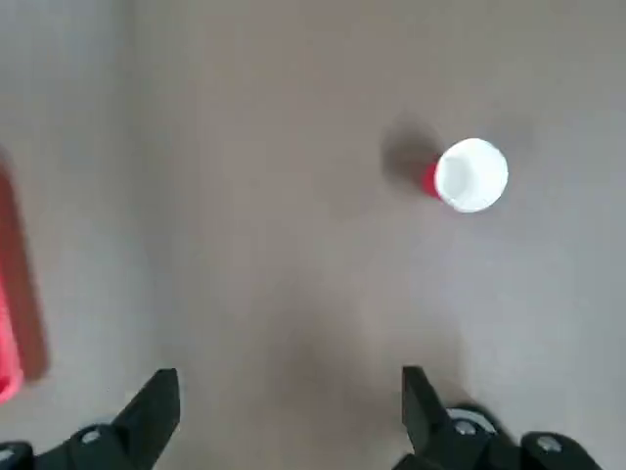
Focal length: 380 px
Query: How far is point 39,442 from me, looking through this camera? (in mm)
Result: That's 517 mm.
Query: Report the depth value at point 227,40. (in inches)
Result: Point 227,40 sits about 18.4 in away.
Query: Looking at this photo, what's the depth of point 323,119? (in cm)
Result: Roughly 47.5 cm.
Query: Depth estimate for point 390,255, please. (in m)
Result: I'd estimate 0.491 m.
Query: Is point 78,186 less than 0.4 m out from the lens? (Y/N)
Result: N
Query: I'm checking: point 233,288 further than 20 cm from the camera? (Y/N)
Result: Y
